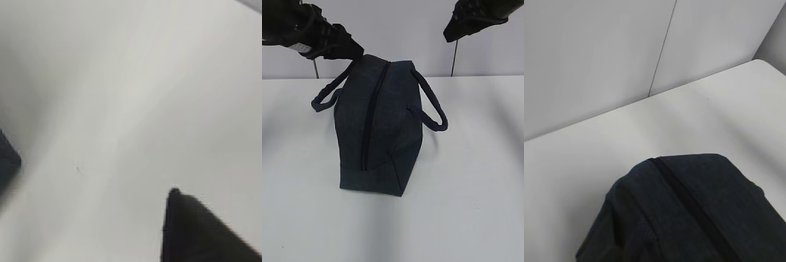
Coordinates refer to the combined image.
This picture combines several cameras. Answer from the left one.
- How far is the surface at (70, 218) from me, looking through this camera?
A. 37 mm
B. 78 mm
C. 166 mm
D. 355 mm
- D
- Say the depth of the surface at (109, 233).
A. 354 mm
B. 1761 mm
C. 605 mm
D. 1032 mm
- A
- If I'm looking through this camera, how far away is the surface at (133, 175)?
A. 365 mm
B. 196 mm
- A
